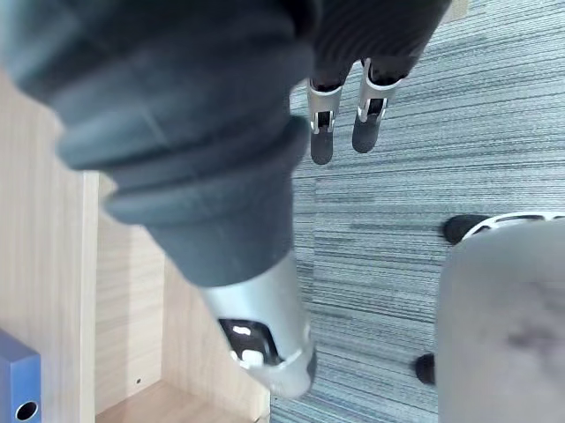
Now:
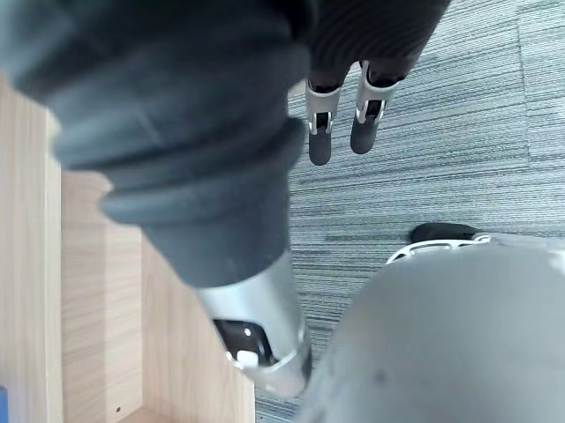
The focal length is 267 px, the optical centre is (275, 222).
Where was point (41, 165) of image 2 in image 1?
hidden
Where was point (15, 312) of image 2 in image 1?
[50, 281]
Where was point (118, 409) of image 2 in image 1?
[138, 380]
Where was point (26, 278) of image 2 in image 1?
[63, 248]
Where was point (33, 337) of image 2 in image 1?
[68, 306]
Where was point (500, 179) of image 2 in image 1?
[547, 171]
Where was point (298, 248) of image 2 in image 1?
[322, 234]
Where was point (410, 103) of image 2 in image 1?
[452, 86]
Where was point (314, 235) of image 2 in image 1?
[339, 223]
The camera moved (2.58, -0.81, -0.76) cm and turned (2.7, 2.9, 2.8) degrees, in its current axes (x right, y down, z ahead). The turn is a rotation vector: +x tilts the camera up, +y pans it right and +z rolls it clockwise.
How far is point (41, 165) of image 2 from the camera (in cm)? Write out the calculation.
Same point in image 1: hidden, so can't triangulate
Depth ~ 32.2 cm
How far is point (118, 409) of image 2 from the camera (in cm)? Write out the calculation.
Same point in image 1: (138, 380)
Lens distortion: small
Without the rotation = (138, 380) rotated by (-2.7, -2.9, -2.8) degrees = (125, 410)
Parallax in x = 125 - 118 = 7 px, too small to triangulate
Depth ~ 72.5 cm
